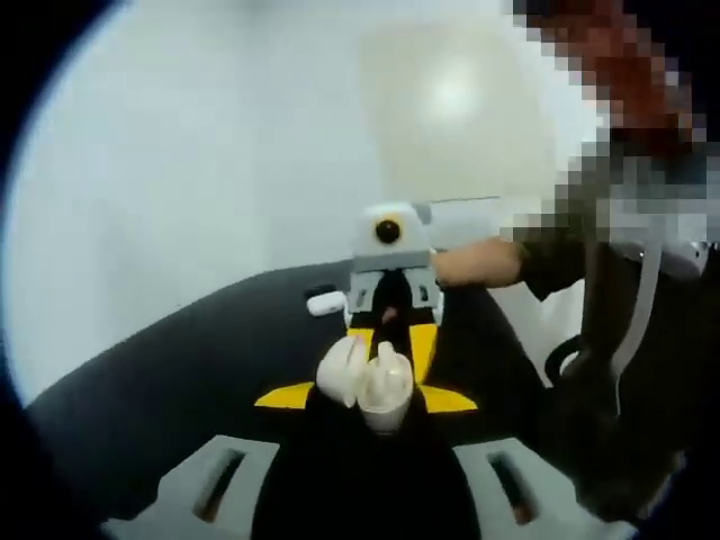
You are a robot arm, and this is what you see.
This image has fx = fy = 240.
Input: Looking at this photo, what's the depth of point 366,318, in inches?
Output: 7.6
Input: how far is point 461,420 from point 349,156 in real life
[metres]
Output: 0.819
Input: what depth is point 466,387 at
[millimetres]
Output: 142
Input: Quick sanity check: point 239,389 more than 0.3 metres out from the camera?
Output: no
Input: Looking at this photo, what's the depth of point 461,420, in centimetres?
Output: 6.9
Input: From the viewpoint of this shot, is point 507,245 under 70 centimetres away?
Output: yes
